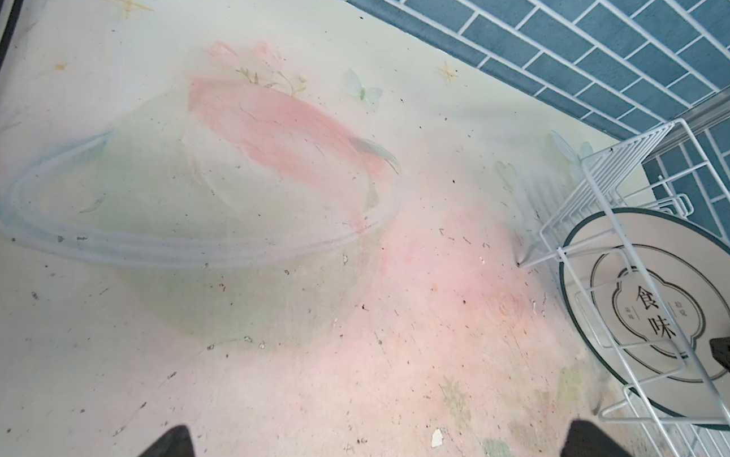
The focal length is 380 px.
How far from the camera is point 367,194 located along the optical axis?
325 mm

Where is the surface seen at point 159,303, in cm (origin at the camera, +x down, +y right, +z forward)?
(3.9, -11.6, 22.0)

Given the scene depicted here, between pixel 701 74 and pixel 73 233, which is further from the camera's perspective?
pixel 701 74

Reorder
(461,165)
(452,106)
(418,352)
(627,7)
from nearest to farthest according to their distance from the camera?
(418,352) < (461,165) < (452,106) < (627,7)

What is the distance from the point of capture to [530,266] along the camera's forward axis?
39.8 cm

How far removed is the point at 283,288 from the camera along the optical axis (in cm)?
25.8

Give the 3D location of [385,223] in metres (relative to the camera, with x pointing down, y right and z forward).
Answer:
(-0.003, 0.018, 0.323)

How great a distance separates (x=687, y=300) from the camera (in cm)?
29.2

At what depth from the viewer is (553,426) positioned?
0.329 metres

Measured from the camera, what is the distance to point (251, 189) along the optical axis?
0.273m

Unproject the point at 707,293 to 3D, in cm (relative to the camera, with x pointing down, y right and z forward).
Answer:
(4.5, 25.8, 27.8)

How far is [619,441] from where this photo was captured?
36.2cm

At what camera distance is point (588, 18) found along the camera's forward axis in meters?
0.477

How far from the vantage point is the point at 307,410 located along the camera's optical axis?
237 millimetres

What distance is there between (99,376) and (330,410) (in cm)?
12.7

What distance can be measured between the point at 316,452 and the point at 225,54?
279mm

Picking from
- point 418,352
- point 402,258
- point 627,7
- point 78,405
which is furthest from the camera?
point 627,7

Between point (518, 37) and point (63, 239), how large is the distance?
52.8 cm

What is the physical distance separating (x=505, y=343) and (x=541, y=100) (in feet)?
1.406

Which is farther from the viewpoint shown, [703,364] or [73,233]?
[703,364]

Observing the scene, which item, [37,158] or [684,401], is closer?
[37,158]

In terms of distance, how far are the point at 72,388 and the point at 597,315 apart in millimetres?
407

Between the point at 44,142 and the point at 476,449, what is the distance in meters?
0.339
